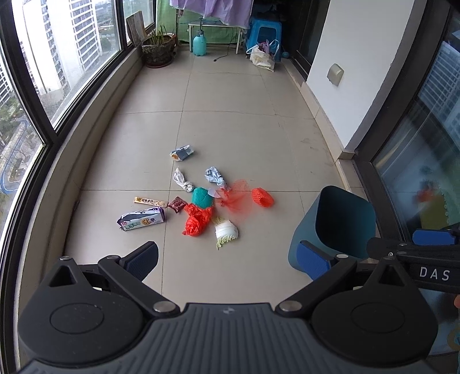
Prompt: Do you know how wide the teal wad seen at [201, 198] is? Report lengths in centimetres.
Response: 8.9 cm

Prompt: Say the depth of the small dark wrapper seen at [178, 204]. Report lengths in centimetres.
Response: 87.4 cm

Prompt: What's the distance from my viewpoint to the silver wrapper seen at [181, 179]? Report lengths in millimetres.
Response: 932 mm

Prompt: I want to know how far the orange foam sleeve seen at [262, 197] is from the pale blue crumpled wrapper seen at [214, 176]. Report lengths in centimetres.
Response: 22.1 cm

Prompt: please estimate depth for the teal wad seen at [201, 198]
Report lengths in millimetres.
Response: 868 mm

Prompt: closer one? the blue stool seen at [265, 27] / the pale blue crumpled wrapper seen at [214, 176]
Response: the pale blue crumpled wrapper

